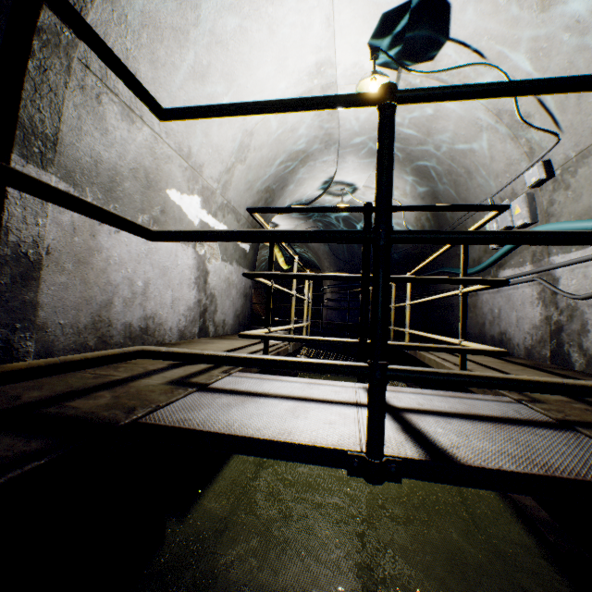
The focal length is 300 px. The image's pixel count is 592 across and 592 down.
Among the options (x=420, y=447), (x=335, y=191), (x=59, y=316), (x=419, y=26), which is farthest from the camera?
(x=335, y=191)

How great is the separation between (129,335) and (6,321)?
1.30m

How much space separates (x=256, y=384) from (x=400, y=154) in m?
5.81

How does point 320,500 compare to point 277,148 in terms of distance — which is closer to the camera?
point 320,500

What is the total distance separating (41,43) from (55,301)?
165cm

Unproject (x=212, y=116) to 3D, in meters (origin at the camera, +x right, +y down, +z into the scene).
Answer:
(-0.33, -0.71, 1.17)

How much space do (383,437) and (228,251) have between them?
471cm

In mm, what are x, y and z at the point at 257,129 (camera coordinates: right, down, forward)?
(-591, -2555, 4555)

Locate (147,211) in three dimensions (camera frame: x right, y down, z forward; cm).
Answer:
(-159, -90, 316)

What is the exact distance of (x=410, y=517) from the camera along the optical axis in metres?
2.15

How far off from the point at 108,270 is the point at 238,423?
226cm

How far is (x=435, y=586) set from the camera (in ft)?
5.23

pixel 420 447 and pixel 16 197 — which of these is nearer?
pixel 420 447

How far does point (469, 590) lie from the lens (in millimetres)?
1584

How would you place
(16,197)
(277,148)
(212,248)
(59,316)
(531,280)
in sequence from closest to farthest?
(16,197) < (59,316) < (531,280) < (212,248) < (277,148)

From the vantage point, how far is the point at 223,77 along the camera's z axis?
347 cm

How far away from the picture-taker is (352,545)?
1855 mm

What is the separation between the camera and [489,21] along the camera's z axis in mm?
3061

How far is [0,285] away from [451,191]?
21.5ft

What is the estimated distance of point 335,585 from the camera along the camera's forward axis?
157cm

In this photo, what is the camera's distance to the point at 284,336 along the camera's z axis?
2.16 meters

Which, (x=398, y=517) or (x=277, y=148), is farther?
(x=277, y=148)

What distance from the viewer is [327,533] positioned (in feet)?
6.39
